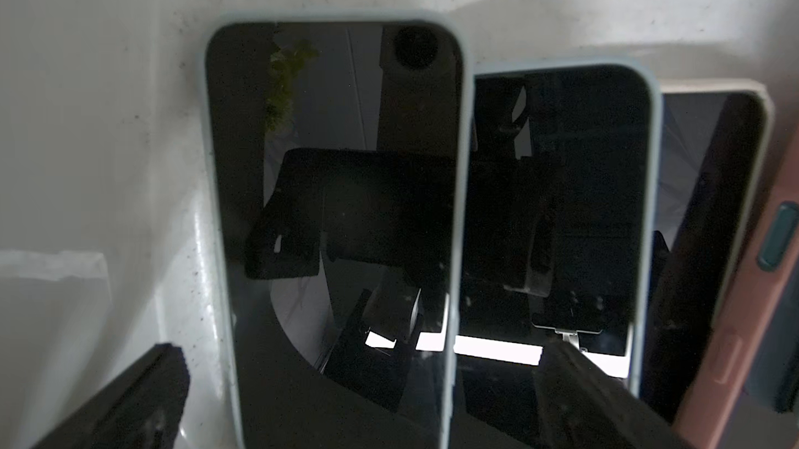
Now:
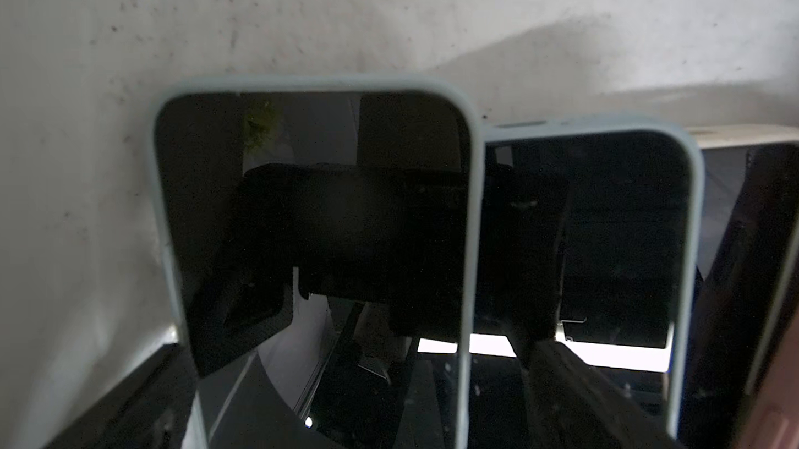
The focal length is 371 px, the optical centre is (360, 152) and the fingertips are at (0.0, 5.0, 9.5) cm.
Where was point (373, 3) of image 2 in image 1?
out of view
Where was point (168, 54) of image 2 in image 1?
out of view
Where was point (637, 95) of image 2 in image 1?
[612, 49]
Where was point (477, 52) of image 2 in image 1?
[473, 5]
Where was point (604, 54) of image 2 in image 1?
[582, 12]
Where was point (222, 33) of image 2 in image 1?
out of view
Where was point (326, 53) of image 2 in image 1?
[346, 2]
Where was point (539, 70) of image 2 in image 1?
[526, 23]
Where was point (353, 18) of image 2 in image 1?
out of view
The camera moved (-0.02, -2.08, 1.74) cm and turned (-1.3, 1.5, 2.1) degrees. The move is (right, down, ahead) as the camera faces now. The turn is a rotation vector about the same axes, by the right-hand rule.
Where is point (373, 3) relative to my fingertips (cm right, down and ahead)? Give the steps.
In image 1: out of view, so can't triangulate
Depth ≈ 8.6 cm
Right of the camera ≈ 0.3 cm
Down from the camera ≈ -3.3 cm
Offset = (right, down, depth) - fingertips = (0.3, -3.3, 8.6) - (0.0, 5.0, 9.5) = (0.3, -8.3, -0.9) cm
If I closed now, would that point be between the fingertips? no
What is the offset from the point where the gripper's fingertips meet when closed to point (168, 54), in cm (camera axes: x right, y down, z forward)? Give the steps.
In image 1: out of view, so can't triangulate
Depth ≈ 8.5 cm
Right of the camera = (x - centre x) · depth / focal length = (168 - 360) · 8.5 / 371 = -4.4 cm
Down from the camera = (y - centre y) · depth / focal length = (54 - 152) · 8.5 / 371 = -2.2 cm
Offset = (right, down, depth) - fingertips = (-4.4, -2.2, 8.5) - (0.0, 5.0, 9.5) = (-4.4, -7.2, -1.0) cm
If I closed now, would that point be between the fingertips? no
